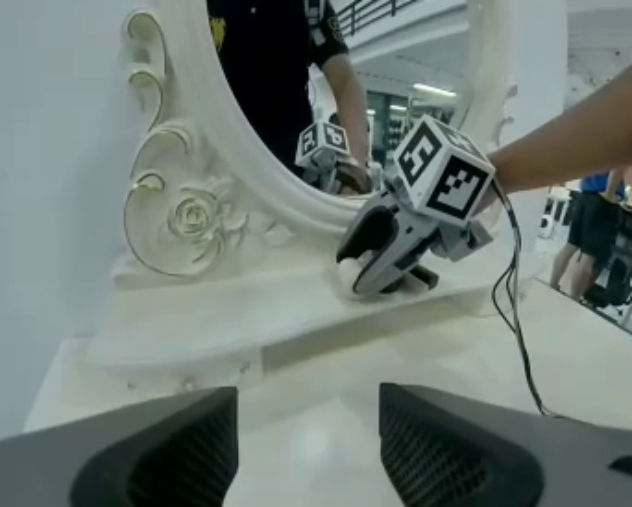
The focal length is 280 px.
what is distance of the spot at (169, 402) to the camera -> 7.5 centimeters.
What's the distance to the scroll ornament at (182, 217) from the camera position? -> 30.5 centimeters.
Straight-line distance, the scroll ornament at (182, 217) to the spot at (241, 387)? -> 21.5 centimeters.
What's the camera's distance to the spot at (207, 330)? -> 28.5 centimeters.
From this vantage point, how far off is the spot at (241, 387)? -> 31.0 centimeters.
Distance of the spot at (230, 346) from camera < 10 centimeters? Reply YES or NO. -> NO.
